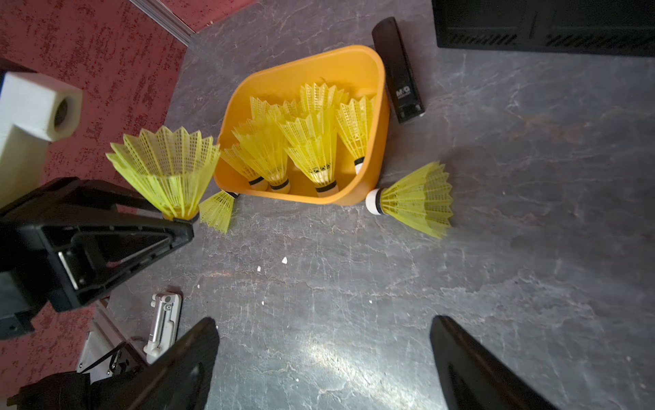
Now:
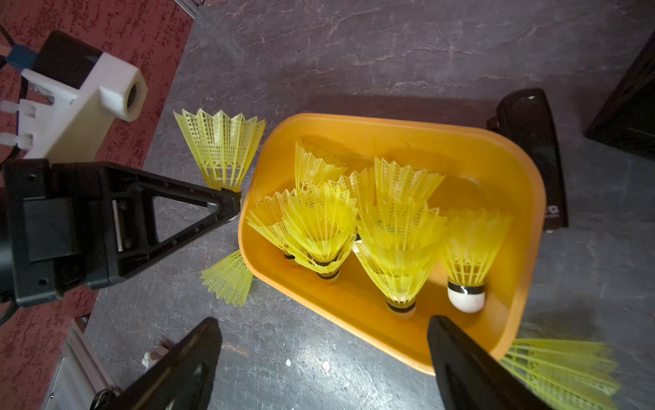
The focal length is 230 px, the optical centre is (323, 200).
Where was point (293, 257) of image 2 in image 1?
[255, 182]
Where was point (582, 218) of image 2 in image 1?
[440, 100]
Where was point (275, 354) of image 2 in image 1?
[249, 266]
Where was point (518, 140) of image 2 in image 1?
[382, 51]
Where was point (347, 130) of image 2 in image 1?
[282, 78]
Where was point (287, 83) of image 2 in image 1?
[253, 70]
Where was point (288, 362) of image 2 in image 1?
[258, 268]
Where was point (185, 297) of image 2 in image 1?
[183, 249]
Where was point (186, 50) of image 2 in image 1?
[182, 69]
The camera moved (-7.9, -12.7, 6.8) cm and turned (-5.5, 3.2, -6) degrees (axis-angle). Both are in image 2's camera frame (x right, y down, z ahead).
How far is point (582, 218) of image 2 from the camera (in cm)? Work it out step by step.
Match in image 1: (440, 100)
Lens distortion: small
With the camera's turn undone = (440, 100) rotated by (5.5, -3.2, 6) degrees = (440, 88)
Disparity in x = 440 - 582 = -142 px
Pixels from centre = 440 - 323 = 117 px
Depth = (focal length × move right - pixels from centre × move ahead) / disparity = (230 × (-7.9) - 117 × 6.8) / (-142) = (-1817 - 795.6) / (-142) = -2612.6 / (-142) = 18.4 cm
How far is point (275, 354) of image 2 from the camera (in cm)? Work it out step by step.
Match in image 1: (249, 266)
Lens distortion: small, but non-square pixels can throw off triangulation
Estimated depth ≈ 27.7 cm
